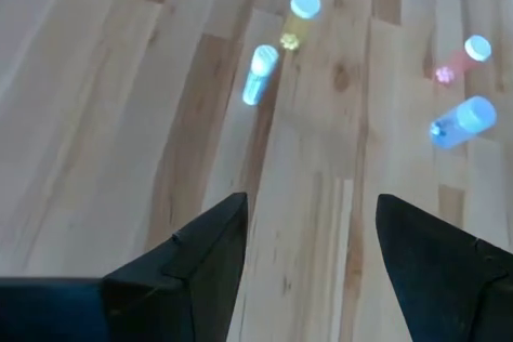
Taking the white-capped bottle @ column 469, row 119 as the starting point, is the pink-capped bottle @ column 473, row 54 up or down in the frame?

up

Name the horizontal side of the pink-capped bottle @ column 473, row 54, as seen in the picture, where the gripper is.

left

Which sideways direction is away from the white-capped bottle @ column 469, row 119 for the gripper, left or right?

left

